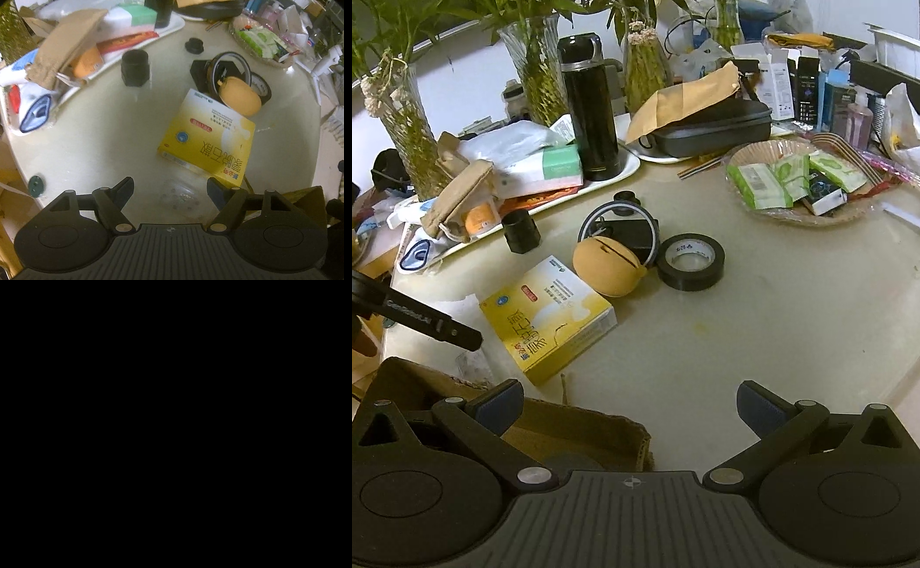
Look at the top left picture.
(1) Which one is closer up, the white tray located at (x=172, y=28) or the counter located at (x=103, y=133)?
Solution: The counter.
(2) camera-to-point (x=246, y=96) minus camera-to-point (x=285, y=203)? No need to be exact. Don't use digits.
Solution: Five inches.
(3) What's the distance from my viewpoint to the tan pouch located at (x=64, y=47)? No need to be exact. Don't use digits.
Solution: Six inches.
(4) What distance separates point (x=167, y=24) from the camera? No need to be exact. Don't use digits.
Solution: Twelve inches.
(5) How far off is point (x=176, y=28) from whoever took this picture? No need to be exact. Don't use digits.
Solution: Eleven inches.
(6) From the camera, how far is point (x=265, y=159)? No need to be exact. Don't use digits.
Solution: Nine inches.
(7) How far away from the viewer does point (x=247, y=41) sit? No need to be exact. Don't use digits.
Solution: Twelve inches.
